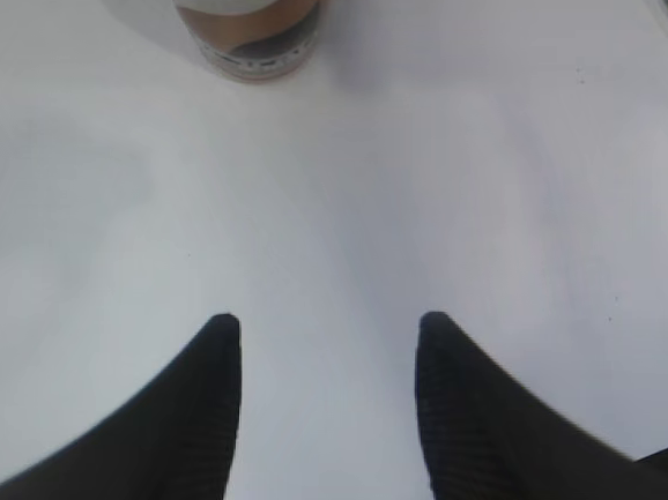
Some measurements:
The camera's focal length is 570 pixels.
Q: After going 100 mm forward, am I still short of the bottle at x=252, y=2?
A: No
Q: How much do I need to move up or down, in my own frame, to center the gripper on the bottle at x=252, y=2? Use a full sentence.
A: The gripper's vertical error to the bottle at x=252, y=2, expressed in its own frame, is 67 mm up.
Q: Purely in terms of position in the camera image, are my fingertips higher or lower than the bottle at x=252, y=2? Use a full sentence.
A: The fingertips are lower in the camera image.
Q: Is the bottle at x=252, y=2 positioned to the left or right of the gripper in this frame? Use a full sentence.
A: Horizontally, the bottle at x=252, y=2 is offset from the gripper to the left.
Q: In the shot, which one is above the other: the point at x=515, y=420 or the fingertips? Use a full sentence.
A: In the shot, the fingertips are above the point at x=515, y=420.
